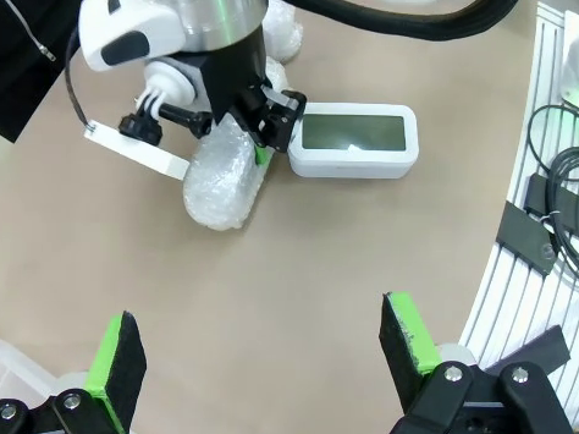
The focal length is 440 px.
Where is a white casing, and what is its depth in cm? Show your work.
Location: (352, 164)
Edges: (353, 104), (353, 177)
Apparent size = 177 - 104 = 73 px
Real size ≈ 7.8 cm
Distance from the camera = focal length * real size / apparent size = 440 * 7.8 / 73 = 47.0 cm
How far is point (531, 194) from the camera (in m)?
0.57
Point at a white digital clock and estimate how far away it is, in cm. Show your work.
Location: (368, 141)
Edges: (353, 104), (353, 177)
Apparent size = 177 - 104 = 73 px
Real size ≈ 7.8 cm
Distance from the camera = focal length * real size / apparent size = 440 * 7.8 / 73 = 47.0 cm
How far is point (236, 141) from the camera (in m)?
0.42
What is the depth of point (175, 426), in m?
0.41
